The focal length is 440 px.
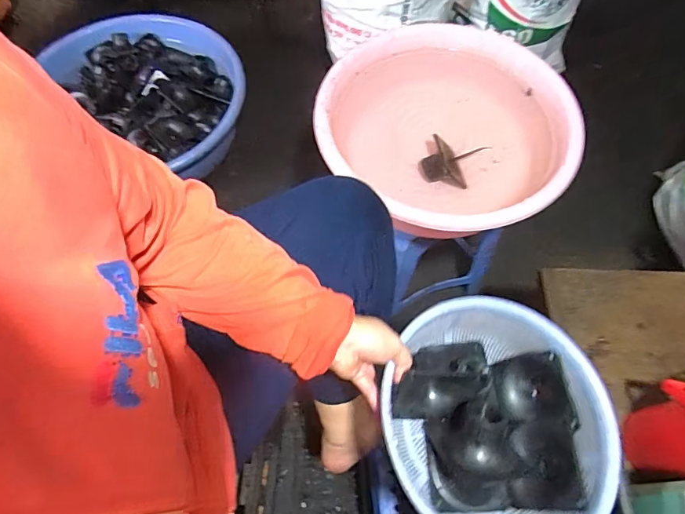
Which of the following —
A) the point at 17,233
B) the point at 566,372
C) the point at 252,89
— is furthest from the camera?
the point at 252,89

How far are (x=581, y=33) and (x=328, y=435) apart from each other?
168.4 cm

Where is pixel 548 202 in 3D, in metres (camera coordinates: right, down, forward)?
(0.300, -0.080, 0.633)

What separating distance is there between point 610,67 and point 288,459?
64.93 inches

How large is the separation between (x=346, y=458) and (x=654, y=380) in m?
0.48

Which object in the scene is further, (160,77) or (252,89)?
(252,89)

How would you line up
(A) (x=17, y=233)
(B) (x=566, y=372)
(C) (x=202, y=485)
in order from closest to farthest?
1. (A) (x=17, y=233)
2. (C) (x=202, y=485)
3. (B) (x=566, y=372)

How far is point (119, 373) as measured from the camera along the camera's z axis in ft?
0.69

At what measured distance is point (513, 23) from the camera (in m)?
1.27

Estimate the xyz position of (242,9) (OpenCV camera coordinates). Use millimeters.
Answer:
(-397, -987, 1771)

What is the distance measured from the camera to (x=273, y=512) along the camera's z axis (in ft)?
3.06

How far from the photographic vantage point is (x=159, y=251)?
35.6 centimetres

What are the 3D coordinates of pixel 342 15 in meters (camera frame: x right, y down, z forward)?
(0.001, -0.661, 1.209)

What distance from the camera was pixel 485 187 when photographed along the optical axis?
0.77 m

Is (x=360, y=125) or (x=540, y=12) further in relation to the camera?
(x=540, y=12)

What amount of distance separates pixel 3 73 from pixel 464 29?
804 mm

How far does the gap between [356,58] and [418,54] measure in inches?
4.94

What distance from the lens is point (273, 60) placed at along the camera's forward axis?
6.230ft

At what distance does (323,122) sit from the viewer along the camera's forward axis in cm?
71.9

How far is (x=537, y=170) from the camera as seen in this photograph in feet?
2.43

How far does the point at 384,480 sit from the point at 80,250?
66.3cm

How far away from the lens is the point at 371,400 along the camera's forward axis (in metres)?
0.47
